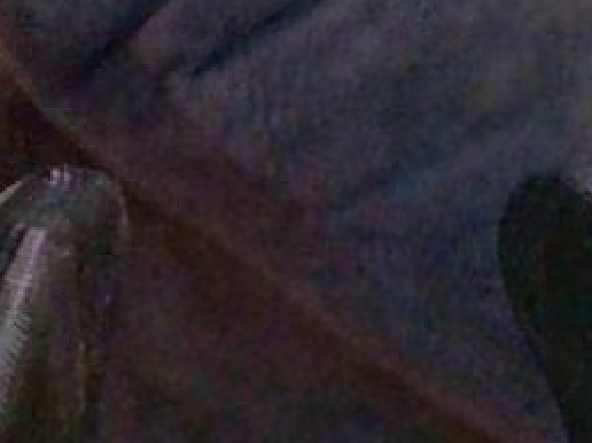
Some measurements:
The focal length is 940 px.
**Less than 0.4 metres from the camera: is that where the point at (255, 187) is?
a. No
b. Yes**
b. Yes

**Depth-wise, the point at (517, 262) or the point at (517, 161): which comes first?
a. the point at (517, 262)
b. the point at (517, 161)**
a. the point at (517, 262)

**How far apart, point to point, are the point at (294, 51) and the point at (517, 161)?
a. 0.079 metres
b. 0.041 metres**
b. 0.041 metres

**Which of the point at (79, 267) or the point at (586, 76) is the shorter distance from the camera?
a. the point at (586, 76)
b. the point at (79, 267)**
b. the point at (79, 267)

**Could you check if the point at (35, 294) is closer to the camera than 0.1 metres?
a. Yes
b. No**
a. Yes

